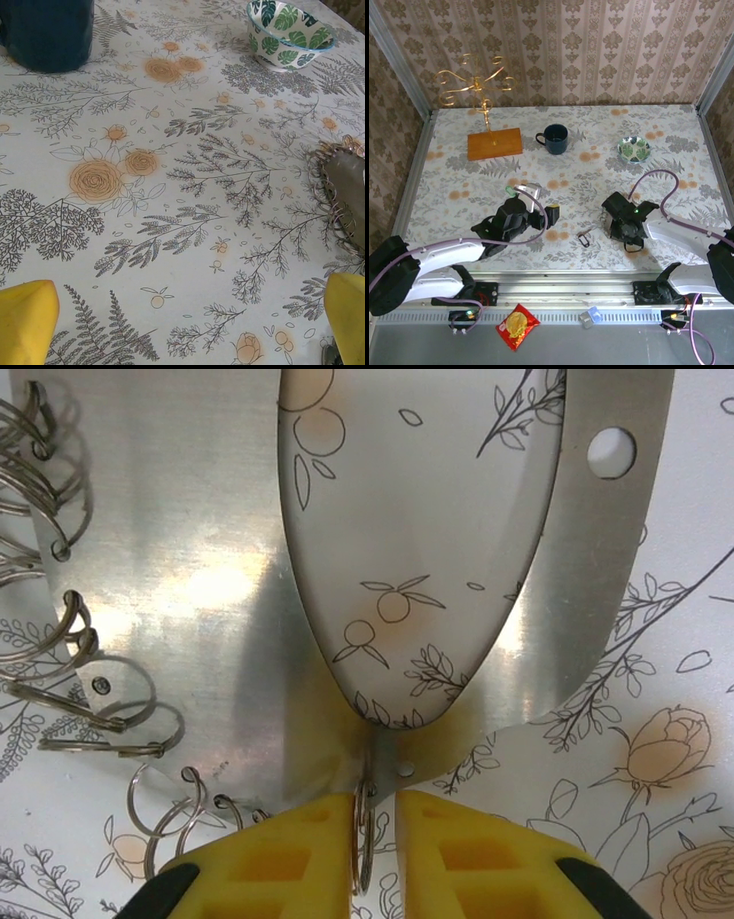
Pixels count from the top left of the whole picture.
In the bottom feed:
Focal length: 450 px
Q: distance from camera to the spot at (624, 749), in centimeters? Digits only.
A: 9.7
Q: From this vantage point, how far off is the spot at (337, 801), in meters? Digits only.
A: 0.084
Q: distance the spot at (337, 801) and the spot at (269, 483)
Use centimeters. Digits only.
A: 6.3
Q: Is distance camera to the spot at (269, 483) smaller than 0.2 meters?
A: Yes.
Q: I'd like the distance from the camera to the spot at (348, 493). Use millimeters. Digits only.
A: 87
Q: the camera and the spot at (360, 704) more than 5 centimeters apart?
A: Yes.
